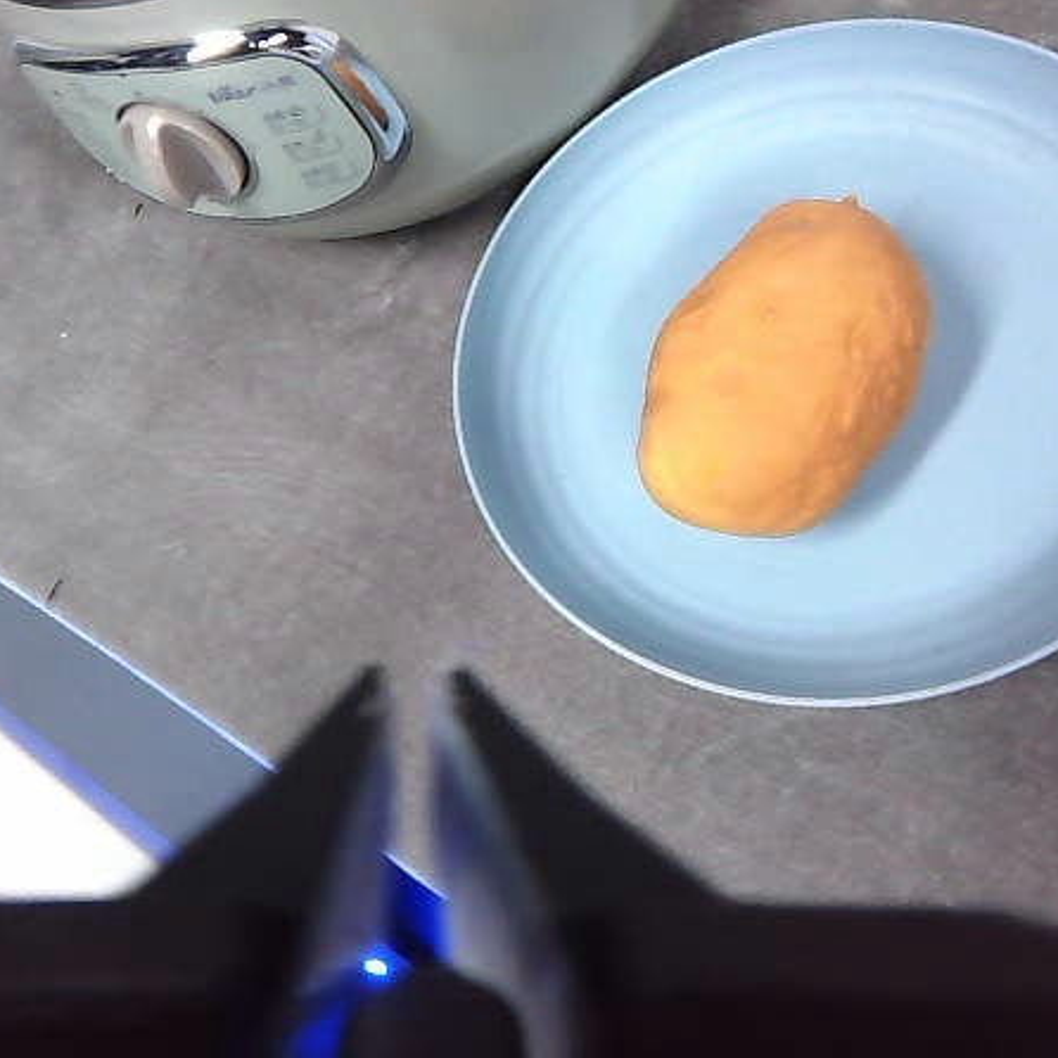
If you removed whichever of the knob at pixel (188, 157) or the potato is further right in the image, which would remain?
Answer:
the knob
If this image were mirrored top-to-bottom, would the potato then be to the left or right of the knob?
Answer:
right
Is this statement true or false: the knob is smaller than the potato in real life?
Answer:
true
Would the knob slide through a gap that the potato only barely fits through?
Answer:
yes
